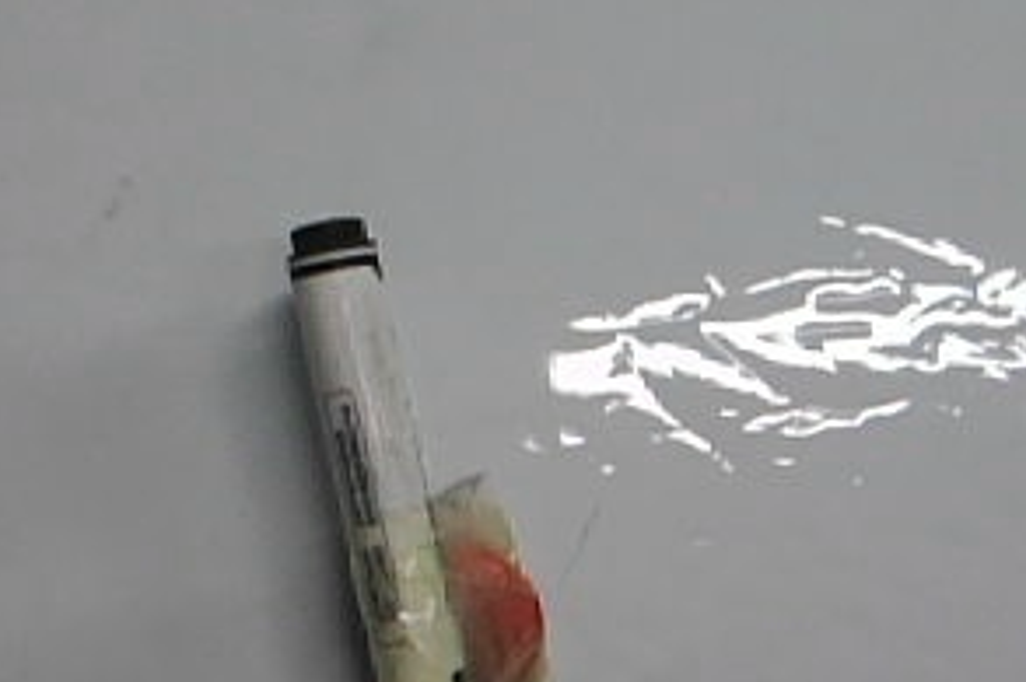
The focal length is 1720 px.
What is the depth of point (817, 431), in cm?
31.5
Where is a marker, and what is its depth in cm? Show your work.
Location: (365, 421)
Edges: (352, 566), (434, 548)
Size in the image = √((434 - 352)² + (566 - 548)²) = 84 px
Real size ≈ 1.4 cm
Distance = focal length · real size / size in the image = 1720 · 1.4 / 84 = 28.7 cm
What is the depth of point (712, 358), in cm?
31.2
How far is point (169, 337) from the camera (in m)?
0.302
